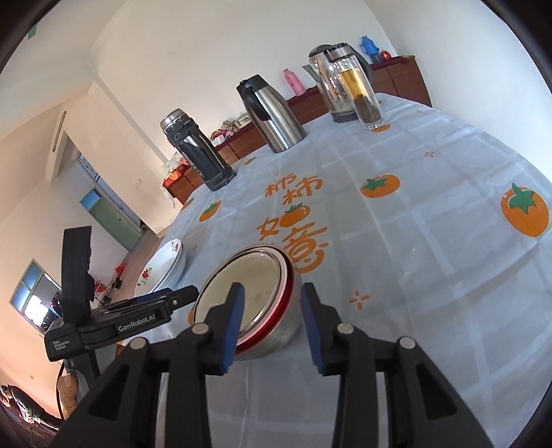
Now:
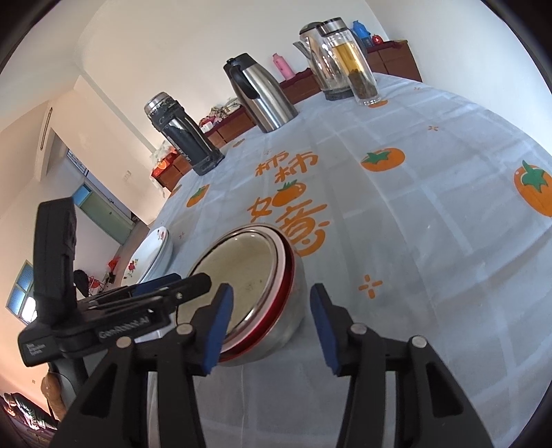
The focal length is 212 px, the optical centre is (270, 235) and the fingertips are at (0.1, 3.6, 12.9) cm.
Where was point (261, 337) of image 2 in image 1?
[265, 336]
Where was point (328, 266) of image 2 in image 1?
[324, 281]
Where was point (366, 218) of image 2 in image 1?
[360, 240]
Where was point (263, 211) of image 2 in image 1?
[271, 231]
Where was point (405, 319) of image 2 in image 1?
[388, 328]
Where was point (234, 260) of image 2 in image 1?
[245, 274]
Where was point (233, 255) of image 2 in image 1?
[244, 270]
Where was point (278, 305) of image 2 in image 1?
[279, 312]
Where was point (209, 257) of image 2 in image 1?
[224, 272]
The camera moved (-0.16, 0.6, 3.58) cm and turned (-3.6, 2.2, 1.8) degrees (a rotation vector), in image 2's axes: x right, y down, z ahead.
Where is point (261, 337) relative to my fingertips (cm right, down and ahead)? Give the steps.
Match in image 1: (265, 336)
Lens distortion: too large to triangulate
Estimated depth ≈ 11.8 cm
Right of the camera ≈ -0.5 cm
Down from the camera ≈ 6.1 cm
From the fingertips = (right, down, depth) − fingertips = (-0.5, 6.1, 11.8) − (0.1, 3.6, 12.9) = (-0.6, 2.5, -1.1) cm
Is that point where the fingertips would close? no
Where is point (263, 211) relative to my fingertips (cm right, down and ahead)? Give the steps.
Match in image 1: (271, 231)
Lens distortion: small
Without the rotation = (271, 231) rotated by (3.6, -2.2, -1.8) degrees = (263, 218)
Parallax in y = 218 − 211 = 7 px, too small to triangulate
Estimated depth ≈ 31.9 cm
Right of the camera = (x − centre x) × depth / focal length = (263 − 270) × 31.9 / 212 = -1.1 cm
Down from the camera = (y − centre y) × depth / focal length = (211 − 235) × 31.9 / 212 = -3.6 cm
From the fingertips = (right, down, depth) − fingertips = (-1.1, -3.6, 31.9) − (0.1, 3.6, 12.9) = (-1.2, -7.2, 19.0) cm
Is that point where the fingertips would close? no
